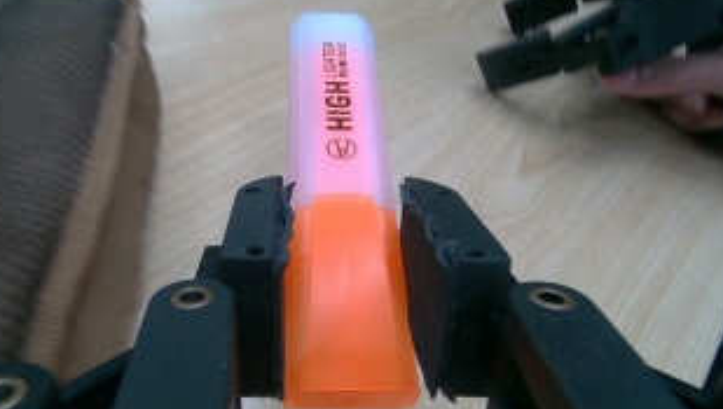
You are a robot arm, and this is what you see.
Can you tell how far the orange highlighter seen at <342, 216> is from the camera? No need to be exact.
About 11 cm.
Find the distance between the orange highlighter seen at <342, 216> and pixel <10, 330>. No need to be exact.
About 8 cm.
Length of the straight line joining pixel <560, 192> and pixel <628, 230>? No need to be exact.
About 3 cm.
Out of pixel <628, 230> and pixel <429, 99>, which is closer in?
Pixel <628, 230>.
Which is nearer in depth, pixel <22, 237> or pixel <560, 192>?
Pixel <22, 237>.
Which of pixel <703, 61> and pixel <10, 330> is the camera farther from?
Pixel <703, 61>.
